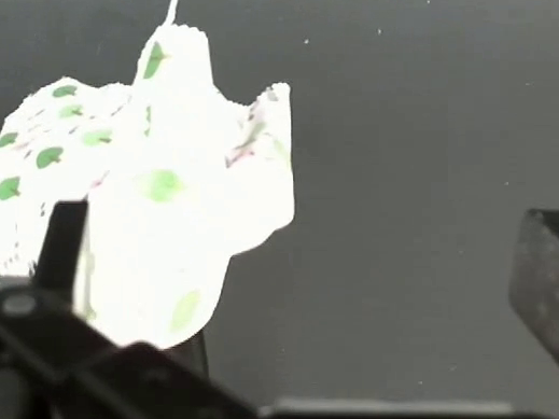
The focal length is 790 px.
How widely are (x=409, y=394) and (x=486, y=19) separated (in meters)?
0.268

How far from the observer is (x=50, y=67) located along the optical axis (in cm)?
46.3

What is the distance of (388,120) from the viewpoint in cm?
52.1

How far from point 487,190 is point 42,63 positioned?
0.995 ft

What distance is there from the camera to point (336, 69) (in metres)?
0.502

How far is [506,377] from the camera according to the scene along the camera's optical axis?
60.9cm

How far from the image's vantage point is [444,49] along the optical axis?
1.683 feet

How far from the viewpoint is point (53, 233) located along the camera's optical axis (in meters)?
0.138

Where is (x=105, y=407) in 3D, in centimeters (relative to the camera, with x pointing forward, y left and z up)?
(8.9, 2.0, -2.2)

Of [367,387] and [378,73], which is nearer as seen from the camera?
[378,73]

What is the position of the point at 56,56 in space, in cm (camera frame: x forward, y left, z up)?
(46.2, 13.5, 9.3)

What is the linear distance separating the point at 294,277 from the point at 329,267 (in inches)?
0.95

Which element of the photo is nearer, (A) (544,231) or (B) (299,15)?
(A) (544,231)

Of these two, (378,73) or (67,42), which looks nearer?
(67,42)

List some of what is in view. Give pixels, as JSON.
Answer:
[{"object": "cloth", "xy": [166, 182]}]

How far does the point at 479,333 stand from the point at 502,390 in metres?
0.051

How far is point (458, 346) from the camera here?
0.591 m

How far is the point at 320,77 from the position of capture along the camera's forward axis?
1.646ft
